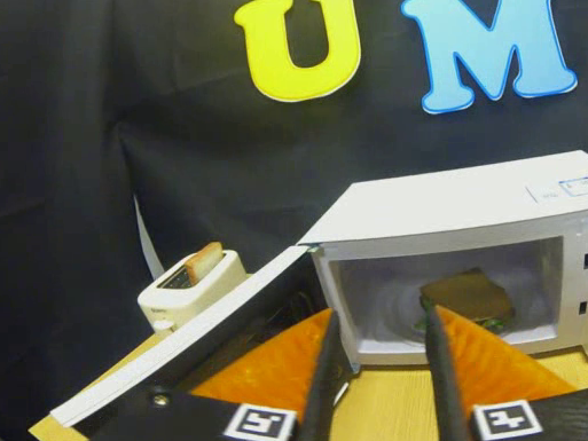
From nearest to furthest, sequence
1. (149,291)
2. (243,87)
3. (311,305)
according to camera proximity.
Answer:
(311,305) → (149,291) → (243,87)

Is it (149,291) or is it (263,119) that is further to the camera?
(263,119)

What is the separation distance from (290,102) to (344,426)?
2.471ft

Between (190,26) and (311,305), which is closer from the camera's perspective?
(311,305)

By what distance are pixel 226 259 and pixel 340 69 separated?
0.521 m

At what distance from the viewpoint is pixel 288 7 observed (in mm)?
759

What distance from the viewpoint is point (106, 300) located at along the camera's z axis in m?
0.955

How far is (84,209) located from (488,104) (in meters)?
1.043

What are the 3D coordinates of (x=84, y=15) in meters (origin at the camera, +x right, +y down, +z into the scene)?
(-0.677, -0.628, 0.824)

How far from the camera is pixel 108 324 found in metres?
0.946

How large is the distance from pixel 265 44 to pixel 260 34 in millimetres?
32

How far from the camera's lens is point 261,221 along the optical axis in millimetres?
986

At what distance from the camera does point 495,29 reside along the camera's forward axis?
0.592 meters

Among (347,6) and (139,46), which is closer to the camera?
(347,6)

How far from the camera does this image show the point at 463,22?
2.017ft

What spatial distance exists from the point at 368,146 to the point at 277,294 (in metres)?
0.559

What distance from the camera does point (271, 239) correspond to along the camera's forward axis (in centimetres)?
99.5

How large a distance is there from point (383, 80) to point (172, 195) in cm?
67.5

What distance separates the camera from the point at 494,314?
1.353 feet

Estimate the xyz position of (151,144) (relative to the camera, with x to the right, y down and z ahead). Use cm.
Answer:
(-42.3, -23.0, 102.2)

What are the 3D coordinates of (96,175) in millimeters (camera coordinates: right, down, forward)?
(-567, -116, 957)

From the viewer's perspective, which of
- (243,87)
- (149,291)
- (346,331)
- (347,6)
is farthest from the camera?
(243,87)

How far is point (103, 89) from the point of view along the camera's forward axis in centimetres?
95.2
